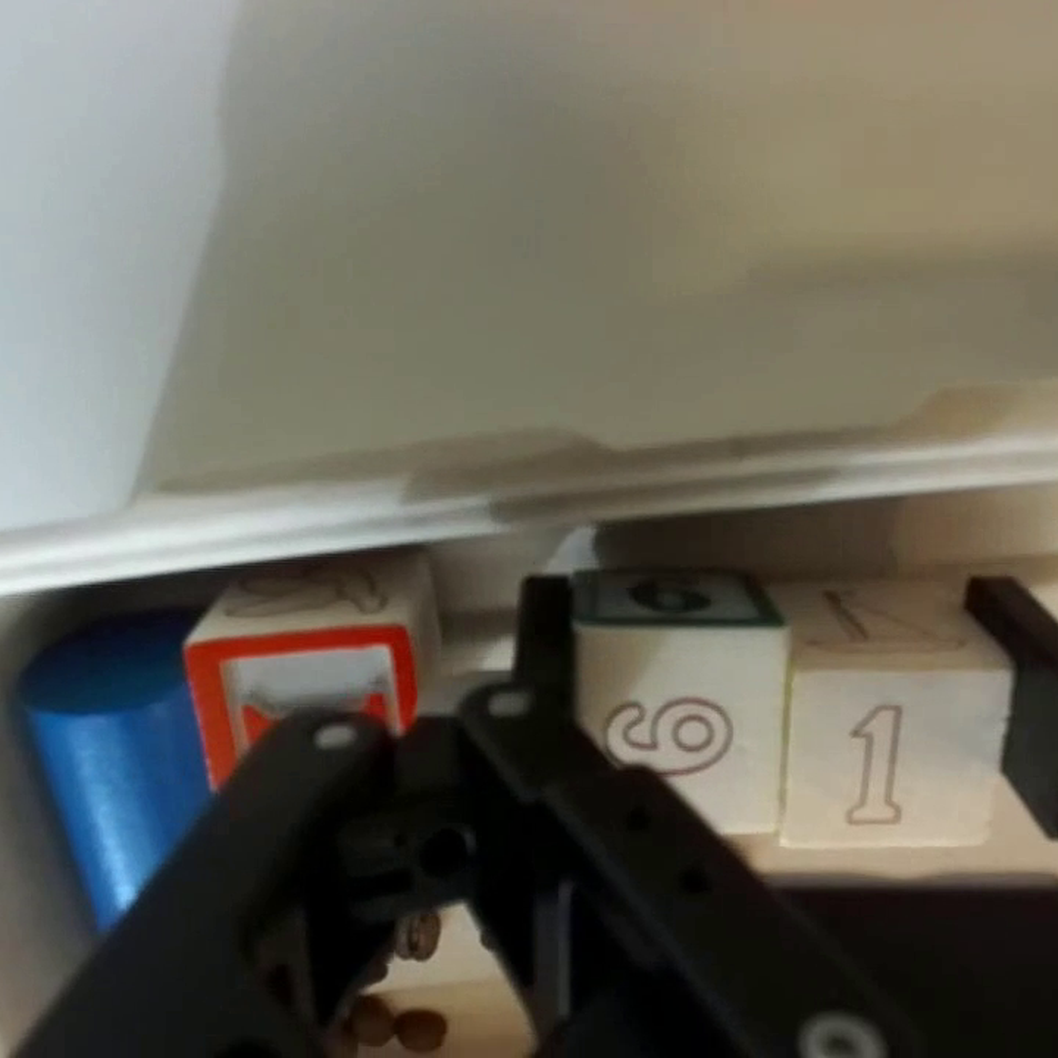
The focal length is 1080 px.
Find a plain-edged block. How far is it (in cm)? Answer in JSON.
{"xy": [901, 678], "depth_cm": 14.2}
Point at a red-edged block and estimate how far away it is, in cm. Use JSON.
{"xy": [313, 637], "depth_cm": 13.9}
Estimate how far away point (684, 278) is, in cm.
15.9
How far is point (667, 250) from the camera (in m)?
0.157
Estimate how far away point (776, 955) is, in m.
0.076
